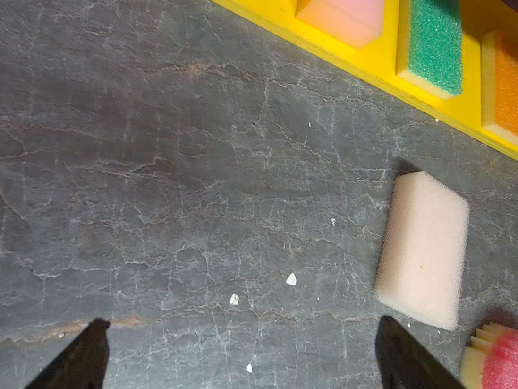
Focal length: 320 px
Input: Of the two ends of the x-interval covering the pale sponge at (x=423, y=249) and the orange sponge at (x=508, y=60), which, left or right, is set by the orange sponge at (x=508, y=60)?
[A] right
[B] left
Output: A
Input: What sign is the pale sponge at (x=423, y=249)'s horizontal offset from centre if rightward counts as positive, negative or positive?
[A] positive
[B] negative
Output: A
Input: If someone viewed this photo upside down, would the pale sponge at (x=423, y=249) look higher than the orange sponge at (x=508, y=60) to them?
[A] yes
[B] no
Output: A
